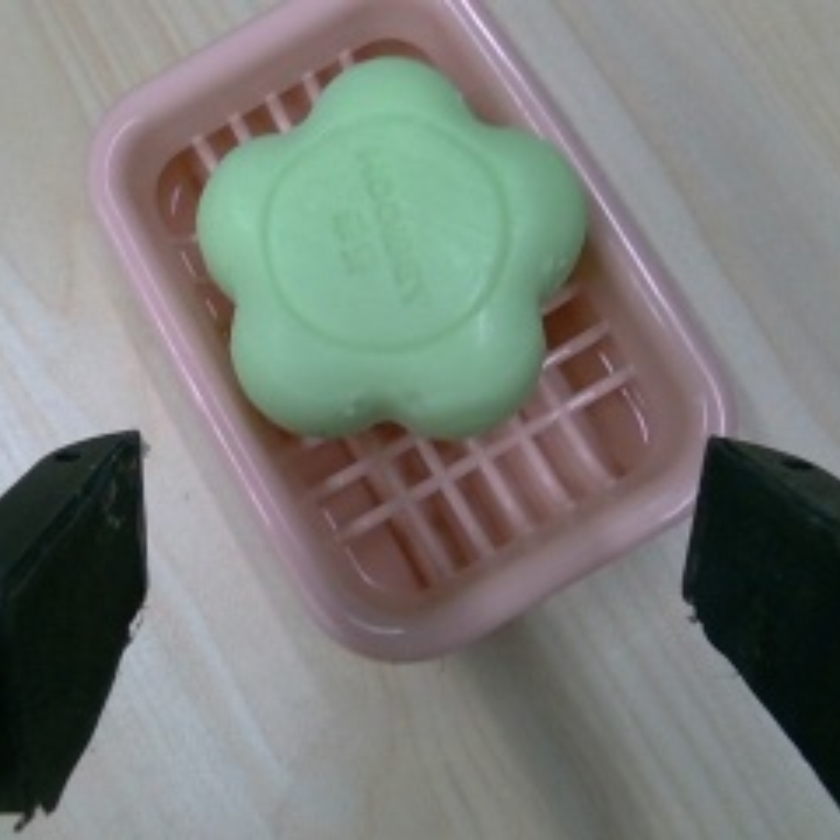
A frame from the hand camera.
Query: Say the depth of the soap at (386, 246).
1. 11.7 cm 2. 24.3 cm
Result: 1. 11.7 cm
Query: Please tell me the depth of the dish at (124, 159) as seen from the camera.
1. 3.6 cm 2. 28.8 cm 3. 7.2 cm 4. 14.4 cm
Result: 4. 14.4 cm
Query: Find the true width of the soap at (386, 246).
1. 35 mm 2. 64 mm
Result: 2. 64 mm
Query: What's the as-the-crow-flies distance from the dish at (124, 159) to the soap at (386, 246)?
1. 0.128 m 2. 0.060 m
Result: 2. 0.060 m
